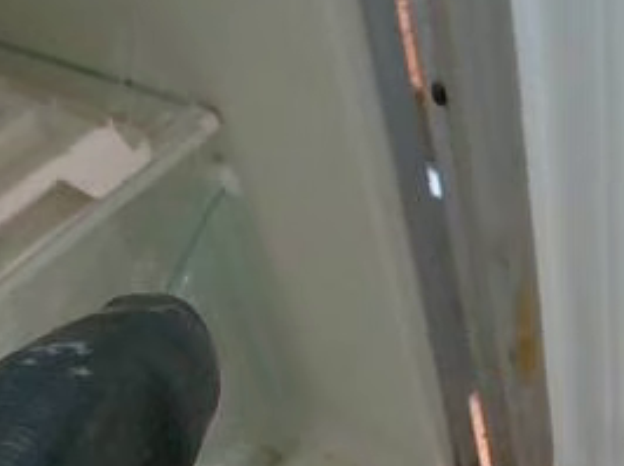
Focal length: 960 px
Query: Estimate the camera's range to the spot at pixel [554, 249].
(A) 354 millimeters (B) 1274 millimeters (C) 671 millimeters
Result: A
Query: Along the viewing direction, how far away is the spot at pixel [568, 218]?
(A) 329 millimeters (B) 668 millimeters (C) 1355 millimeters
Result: A
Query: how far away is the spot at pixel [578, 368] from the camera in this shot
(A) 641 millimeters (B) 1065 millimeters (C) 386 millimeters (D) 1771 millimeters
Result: C
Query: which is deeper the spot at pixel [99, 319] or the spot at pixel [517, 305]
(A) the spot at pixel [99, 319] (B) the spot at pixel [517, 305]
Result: B
